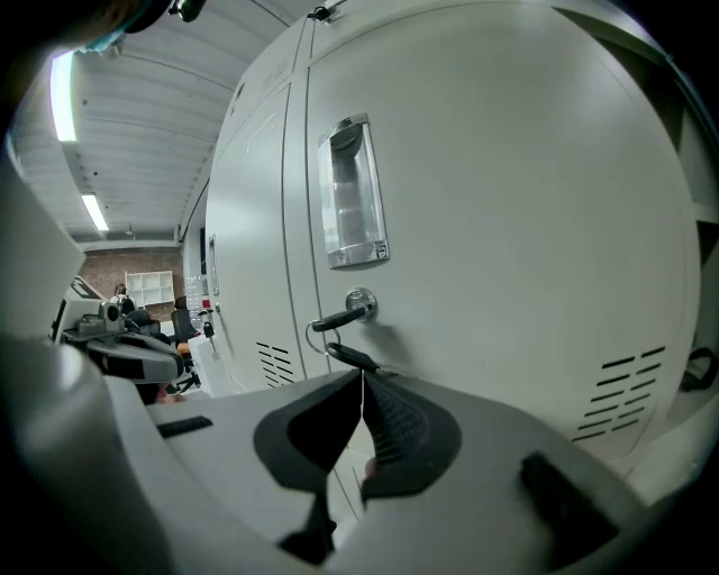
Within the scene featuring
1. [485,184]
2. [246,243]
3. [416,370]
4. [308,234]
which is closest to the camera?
[485,184]

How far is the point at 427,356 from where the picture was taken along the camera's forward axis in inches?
3.35

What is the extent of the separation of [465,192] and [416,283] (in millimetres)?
51

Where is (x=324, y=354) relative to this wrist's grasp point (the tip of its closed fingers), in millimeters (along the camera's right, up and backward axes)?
(-22, 0, -18)

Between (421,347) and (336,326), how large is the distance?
0.047 m

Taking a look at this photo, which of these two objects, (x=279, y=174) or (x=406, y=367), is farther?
(x=279, y=174)

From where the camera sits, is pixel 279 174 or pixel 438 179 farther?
pixel 279 174

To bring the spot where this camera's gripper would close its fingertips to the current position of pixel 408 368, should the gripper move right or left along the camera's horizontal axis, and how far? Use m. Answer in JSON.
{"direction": "right", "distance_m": 0.034}

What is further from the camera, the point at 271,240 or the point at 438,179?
the point at 271,240

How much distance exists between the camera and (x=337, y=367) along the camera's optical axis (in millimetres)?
124

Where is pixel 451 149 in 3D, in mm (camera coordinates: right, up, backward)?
(46, 70, -67)

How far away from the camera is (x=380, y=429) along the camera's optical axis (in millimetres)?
78

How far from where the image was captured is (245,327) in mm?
193

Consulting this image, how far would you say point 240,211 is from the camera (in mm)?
177

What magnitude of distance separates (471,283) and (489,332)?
2.6 centimetres

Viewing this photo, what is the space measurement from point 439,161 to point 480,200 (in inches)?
1.15

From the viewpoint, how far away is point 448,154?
0.068 metres

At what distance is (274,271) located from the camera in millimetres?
145

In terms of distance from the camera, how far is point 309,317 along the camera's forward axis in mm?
128

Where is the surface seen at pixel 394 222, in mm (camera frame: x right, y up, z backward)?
(18, 34, -87)

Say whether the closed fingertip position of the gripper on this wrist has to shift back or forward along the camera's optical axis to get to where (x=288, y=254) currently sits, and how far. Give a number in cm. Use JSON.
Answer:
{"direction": "forward", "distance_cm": 2.7}

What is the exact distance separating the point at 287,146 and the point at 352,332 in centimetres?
17.6

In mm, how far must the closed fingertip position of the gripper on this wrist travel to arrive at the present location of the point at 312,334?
41

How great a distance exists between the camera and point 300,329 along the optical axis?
0.443 feet

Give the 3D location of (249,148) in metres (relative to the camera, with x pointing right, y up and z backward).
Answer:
(-0.148, 0.183, -0.166)

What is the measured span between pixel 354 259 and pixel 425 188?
56 mm

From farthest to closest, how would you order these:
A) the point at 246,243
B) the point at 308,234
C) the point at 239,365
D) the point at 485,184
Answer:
the point at 239,365
the point at 246,243
the point at 308,234
the point at 485,184
